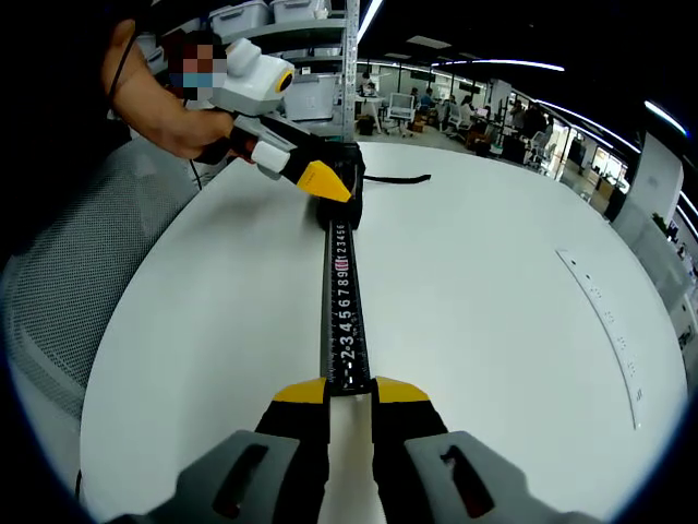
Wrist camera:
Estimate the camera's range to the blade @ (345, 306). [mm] 158 millimetres.
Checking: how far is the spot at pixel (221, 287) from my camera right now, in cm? 18.3 centimetres.
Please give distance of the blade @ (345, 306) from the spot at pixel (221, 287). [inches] 4.5 inches.
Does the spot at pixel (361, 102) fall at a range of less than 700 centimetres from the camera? Yes.
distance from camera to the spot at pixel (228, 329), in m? 0.154 metres.
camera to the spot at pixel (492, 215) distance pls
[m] 0.295 metres.
